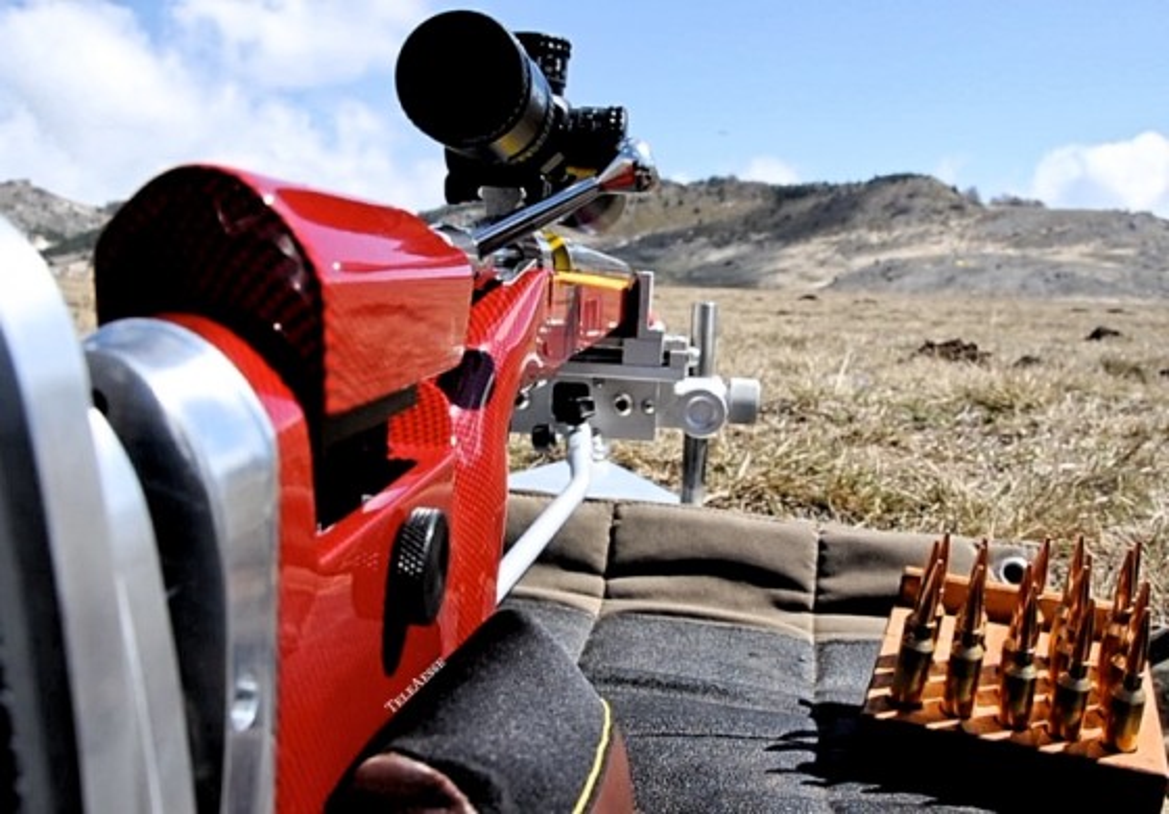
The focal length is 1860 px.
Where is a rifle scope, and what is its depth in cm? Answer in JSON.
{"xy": [502, 105], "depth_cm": 80.1}
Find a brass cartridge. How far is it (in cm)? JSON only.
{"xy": [967, 645], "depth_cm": 77.6}
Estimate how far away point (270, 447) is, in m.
0.491
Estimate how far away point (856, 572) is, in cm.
106.4
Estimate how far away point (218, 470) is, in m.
0.475
